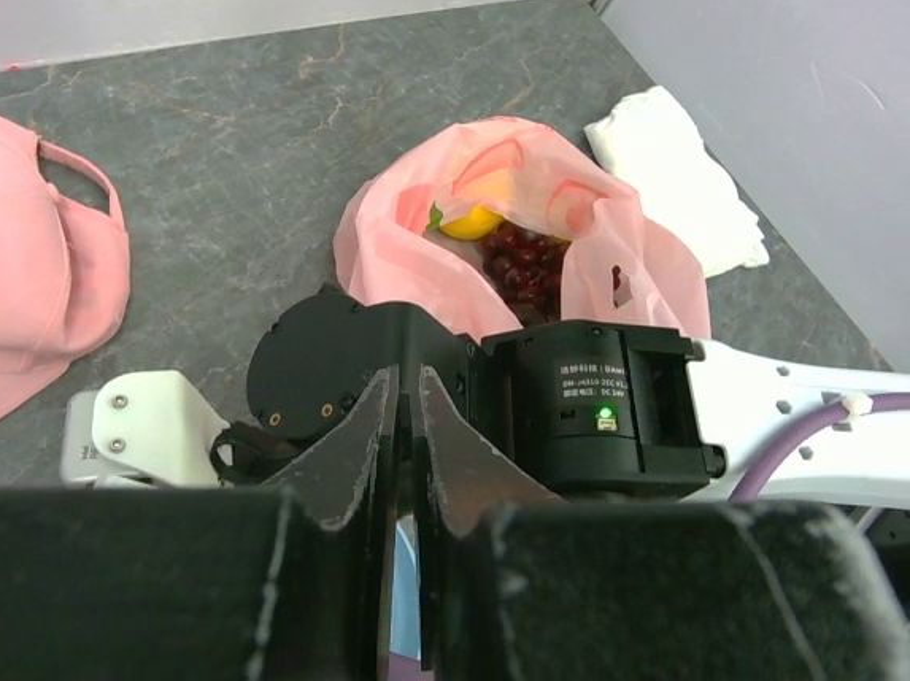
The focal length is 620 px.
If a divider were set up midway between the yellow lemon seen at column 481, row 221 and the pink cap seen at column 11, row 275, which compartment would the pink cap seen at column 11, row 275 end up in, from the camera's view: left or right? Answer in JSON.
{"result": "left"}

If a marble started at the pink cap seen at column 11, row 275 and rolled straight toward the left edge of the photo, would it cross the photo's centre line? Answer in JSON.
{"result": "no"}

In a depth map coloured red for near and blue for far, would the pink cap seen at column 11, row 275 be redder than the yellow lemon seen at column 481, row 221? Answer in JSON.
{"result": "yes"}

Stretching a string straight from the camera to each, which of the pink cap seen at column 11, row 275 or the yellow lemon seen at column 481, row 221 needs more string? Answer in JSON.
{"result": "the yellow lemon"}

